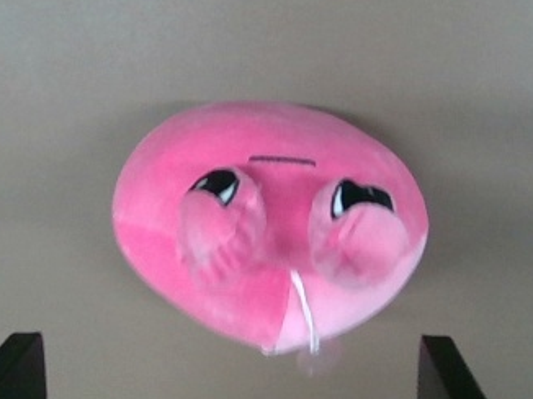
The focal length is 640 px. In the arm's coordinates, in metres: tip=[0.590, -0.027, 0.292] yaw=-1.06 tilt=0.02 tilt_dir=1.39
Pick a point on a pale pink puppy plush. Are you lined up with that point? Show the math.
Pale pink puppy plush: at (275, 223)
Going straight down, the gripper lands at: (252, 254)
Error right in the picture ≈ 0.010 m
Error up in the picture ≈ 0.007 m
Picture right, in the arm's axes = (cos(yaw), sin(yaw)) = (cos(-1.06), sin(-1.06)) = (0.489, -0.872)
Picture up, in the arm's axes = (-sin(yaw), cos(yaw)) = (0.872, 0.489)
Move = error right · picture right + error up · picture up = 0.010 · (0.489, -0.872) + 0.007 · (0.872, 0.489) = (0.011, -0.005) m
Goal = tip + move = (0.590, -0.027) + (0.011, -0.005) = (0.601, -0.032) m
Length of the move = √(0.011² + (-0.005)²) = 0.012 m
Lined up (within 0.02 m)? 0.012 < 0.02, so yes
